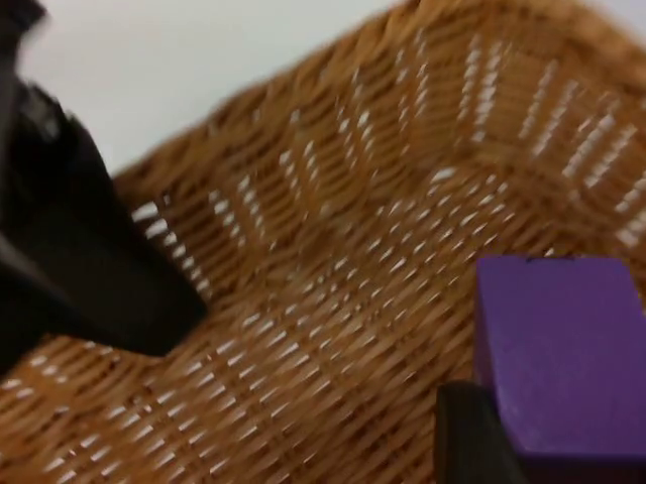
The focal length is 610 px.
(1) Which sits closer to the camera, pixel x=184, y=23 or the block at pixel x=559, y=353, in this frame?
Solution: block at pixel x=559, y=353
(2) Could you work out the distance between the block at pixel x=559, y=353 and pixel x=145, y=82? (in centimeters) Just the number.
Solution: 41.5
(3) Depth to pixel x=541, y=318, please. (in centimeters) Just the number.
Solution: 11.8
